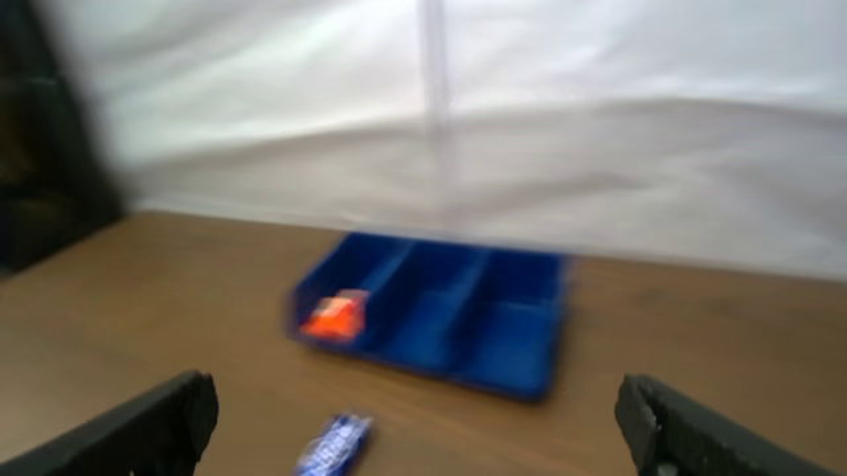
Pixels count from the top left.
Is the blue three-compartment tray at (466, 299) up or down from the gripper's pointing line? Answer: down
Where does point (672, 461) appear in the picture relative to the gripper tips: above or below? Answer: below
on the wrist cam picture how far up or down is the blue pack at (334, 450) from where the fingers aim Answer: down 26.9 cm
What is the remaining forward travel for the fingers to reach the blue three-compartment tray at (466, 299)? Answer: 29.3 cm
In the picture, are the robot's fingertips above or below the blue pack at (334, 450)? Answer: above
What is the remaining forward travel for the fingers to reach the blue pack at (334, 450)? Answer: 17.3 cm
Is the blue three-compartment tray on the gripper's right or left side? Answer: right
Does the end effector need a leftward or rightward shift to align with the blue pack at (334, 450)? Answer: left
